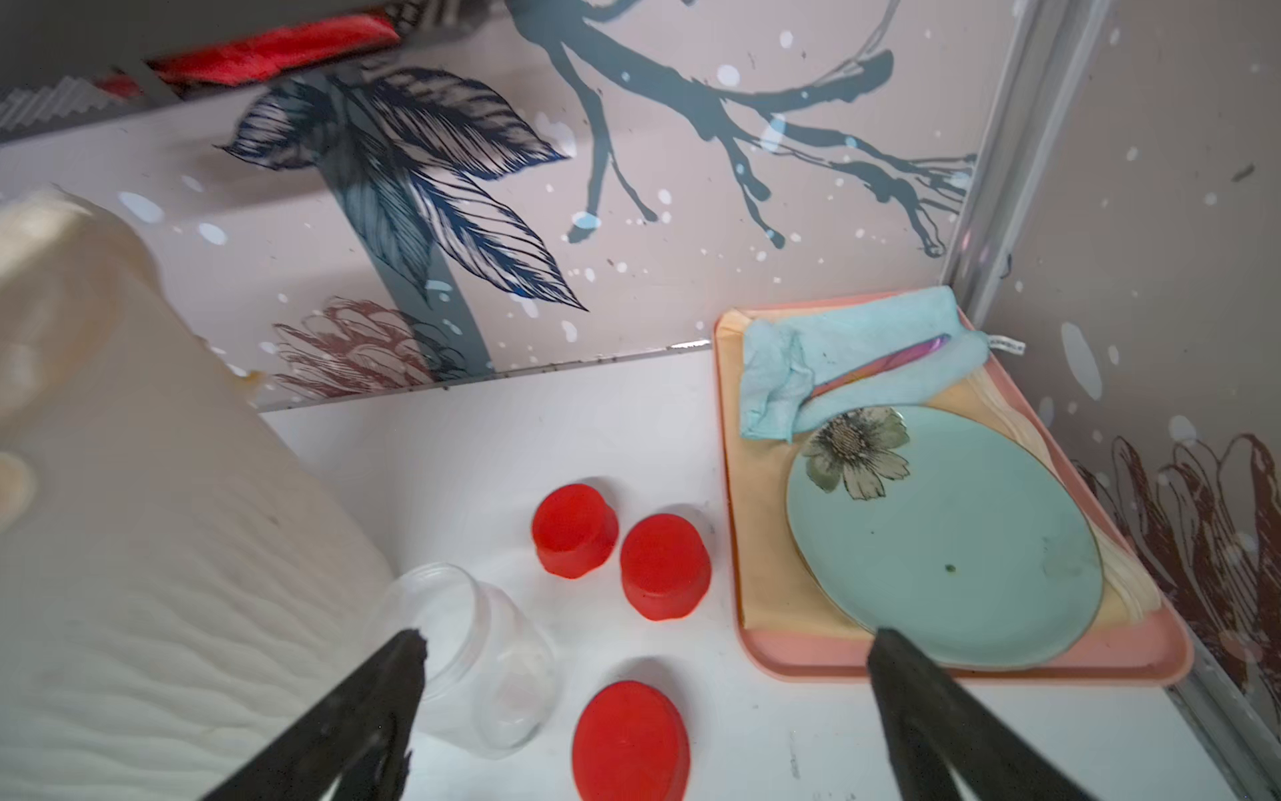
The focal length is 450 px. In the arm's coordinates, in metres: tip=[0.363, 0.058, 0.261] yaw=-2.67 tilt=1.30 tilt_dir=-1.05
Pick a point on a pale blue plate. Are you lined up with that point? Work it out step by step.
Pale blue plate: pixel (958, 541)
Going straight down, the gripper lands: below the image
Offset right in the image ≈ 0.195 m
Offset up in the image ≈ 0.141 m
Image right, in the arm's axes = (cos(yaw), sin(yaw)) = (cos(-2.67), sin(-2.67)) = (-0.891, -0.454)
Image up, in the arm's axes = (-sin(yaw), cos(yaw)) = (0.454, -0.891)
Move = offset right * image right + offset up * image up = 0.195 * (-0.891, -0.454) + 0.141 * (0.454, -0.891) = (-0.110, -0.214) m
Target = tip + move = (0.363, 0.058) + (-0.110, -0.214) = (0.253, -0.156) m
Length of the move = sqrt((-0.110)^2 + (-0.214)^2) = 0.241 m
Lined up (within 0.02 m)? 0.241 >= 0.02, so no
